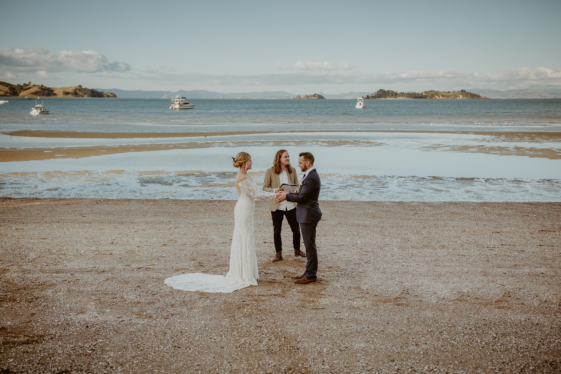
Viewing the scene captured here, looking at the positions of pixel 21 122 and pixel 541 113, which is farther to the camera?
pixel 541 113

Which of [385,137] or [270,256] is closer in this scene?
[270,256]

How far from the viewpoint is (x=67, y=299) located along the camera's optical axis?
209 inches

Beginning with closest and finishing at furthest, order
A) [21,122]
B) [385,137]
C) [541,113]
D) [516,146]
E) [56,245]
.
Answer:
[56,245] < [516,146] < [385,137] < [21,122] < [541,113]

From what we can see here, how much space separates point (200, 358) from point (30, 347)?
1918 mm

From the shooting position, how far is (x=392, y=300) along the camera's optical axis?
5.34 metres

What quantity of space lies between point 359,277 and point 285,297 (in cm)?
142

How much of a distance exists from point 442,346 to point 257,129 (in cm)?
3669

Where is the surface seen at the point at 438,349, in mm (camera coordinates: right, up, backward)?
(1732, -1787, -4176)

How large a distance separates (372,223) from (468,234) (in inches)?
84.5

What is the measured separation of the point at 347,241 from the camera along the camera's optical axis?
812cm

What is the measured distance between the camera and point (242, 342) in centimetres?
432

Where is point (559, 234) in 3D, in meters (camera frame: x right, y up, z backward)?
(6.21, -1.06, -8.46)

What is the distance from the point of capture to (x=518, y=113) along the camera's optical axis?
71.5m

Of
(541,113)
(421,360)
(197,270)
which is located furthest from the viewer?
(541,113)

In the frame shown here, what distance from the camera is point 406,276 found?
244 inches

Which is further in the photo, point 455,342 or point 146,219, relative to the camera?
point 146,219

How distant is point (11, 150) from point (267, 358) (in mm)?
24456

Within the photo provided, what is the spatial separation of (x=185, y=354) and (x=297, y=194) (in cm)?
262

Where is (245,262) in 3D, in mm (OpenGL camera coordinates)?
(-534, -1150, -5809)

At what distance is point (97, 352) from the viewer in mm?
4133

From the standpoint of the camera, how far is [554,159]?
19578mm

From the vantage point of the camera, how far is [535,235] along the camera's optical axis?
8.39 m
